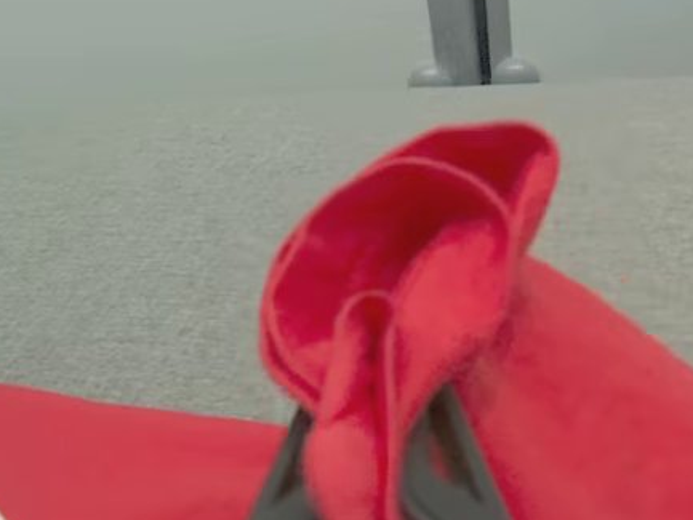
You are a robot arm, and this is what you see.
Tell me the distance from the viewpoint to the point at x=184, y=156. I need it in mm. 359 mm.
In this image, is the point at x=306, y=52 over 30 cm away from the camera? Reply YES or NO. YES.
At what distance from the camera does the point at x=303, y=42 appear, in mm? 697 mm.
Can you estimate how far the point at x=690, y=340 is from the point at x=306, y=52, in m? 0.549 m.
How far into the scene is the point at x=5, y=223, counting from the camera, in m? 0.333 m.
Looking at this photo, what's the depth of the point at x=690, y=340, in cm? 20.7 cm.
